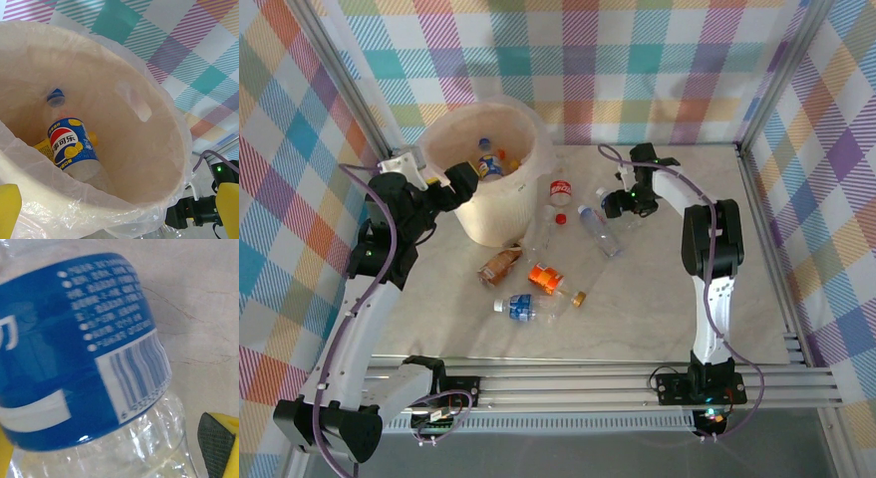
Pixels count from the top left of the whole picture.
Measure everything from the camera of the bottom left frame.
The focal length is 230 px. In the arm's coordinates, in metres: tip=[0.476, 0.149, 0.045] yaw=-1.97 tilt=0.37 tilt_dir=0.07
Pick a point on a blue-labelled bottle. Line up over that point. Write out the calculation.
Blue-labelled bottle: pixel (60, 345)
Spot straight below the gripper: (115, 399)
Offset right in the image ≈ -0.007 m
Offset up in the image ≈ 0.038 m
Image right, in the arm's axes = (cos(yaw), sin(yaw)) = (cos(-1.97), sin(-1.97)) = (-0.389, -0.921)
Image up, in the arm's axes = (-sin(yaw), cos(yaw)) = (0.921, -0.389)
Move = offset right × image right + offset up × image up = -0.007 × (-0.389, -0.921) + 0.038 × (0.921, -0.389) = (0.038, -0.008) m
Target = tip + move = (0.476, 0.149) + (0.038, -0.008) = (0.514, 0.141) m
Distance to move = √(0.038² + (-0.008)²) = 0.039 m
Lined up to begin with (within 0.02 m)? 0.039 ≥ 0.02, so no
